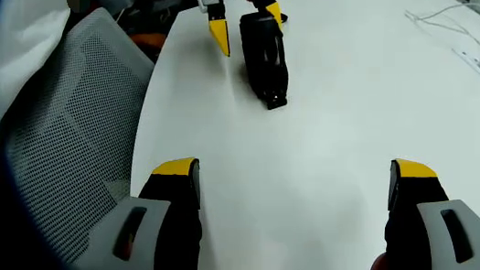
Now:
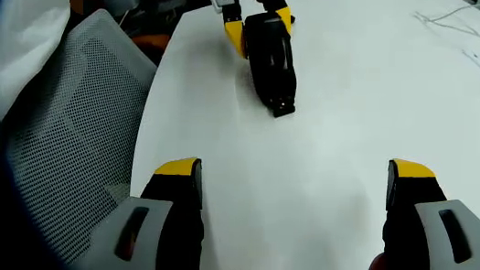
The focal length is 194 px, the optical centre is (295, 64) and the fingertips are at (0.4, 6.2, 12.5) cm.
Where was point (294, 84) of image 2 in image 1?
[286, 79]
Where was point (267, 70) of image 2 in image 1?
[261, 65]
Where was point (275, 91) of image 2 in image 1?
[268, 84]
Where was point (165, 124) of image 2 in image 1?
[163, 119]
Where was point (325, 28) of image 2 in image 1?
[317, 27]
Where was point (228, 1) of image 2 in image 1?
[213, 1]
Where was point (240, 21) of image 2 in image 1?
[223, 19]
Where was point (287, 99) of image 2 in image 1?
[280, 93]
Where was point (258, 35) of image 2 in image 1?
[252, 33]
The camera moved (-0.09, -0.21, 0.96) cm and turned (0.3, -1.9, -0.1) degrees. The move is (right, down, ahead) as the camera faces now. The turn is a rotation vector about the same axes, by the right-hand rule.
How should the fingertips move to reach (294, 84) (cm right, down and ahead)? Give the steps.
In image 1: (286, 79)
Lens distortion: small
Corrected for the turn = (286, 79) rotated by (-0.3, 1.9, 0.1) degrees = (292, 80)
Shift in y = 80 - 84 = -4 px, too small to triangulate
Depth: about 20.9 cm
Right of the camera = (x - centre x) * depth / focal length = (294 - 295) * 20.9 / 194 = -0.1 cm
Down from the camera = (y - centre y) * depth / focal length = (84 - 64) * 20.9 / 194 = 2.2 cm
Offset = (right, down, depth) - fingertips = (-0.1, 2.2, 20.9) - (0.4, 6.2, 12.5) = (-0.5, -4.0, 8.4) cm
Between the fingers? no
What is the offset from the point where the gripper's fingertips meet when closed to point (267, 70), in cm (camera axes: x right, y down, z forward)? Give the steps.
In image 1: (261, 65)
Lens distortion: small
Corrected for the turn = (261, 65) rotated by (-0.3, 1.9, 0.1) degrees = (268, 66)
Shift in y = 66 - 70 = -4 px, too small to triangulate
Depth: about 19.4 cm
Right of the camera = (x - centre x) * depth / focal length = (267 - 295) * 19.4 / 194 = -2.8 cm
Down from the camera = (y - centre y) * depth / focal length = (70 - 64) * 19.4 / 194 = 0.6 cm
Offset = (right, down, depth) - fingertips = (-2.8, 0.6, 19.4) - (0.4, 6.2, 12.5) = (-3.2, -5.6, 6.9) cm
Between the fingers? no
